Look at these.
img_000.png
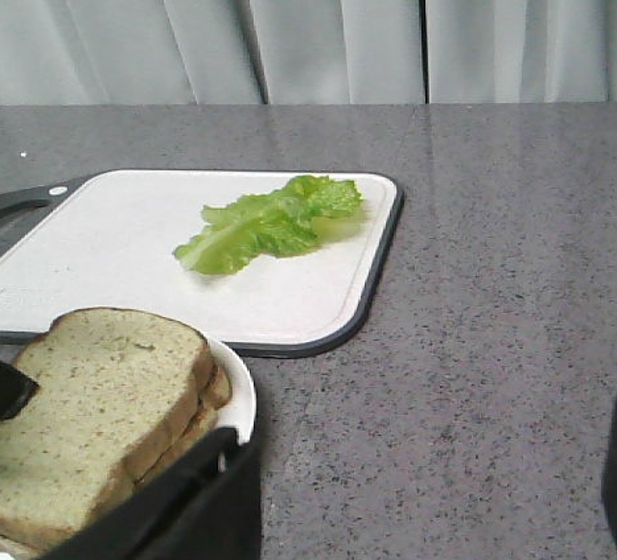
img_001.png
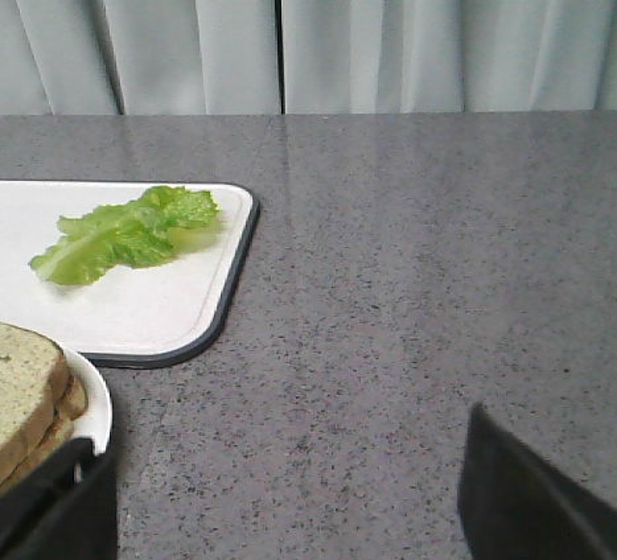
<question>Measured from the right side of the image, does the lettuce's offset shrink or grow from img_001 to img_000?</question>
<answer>shrink</answer>
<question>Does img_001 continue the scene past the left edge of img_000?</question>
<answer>no</answer>
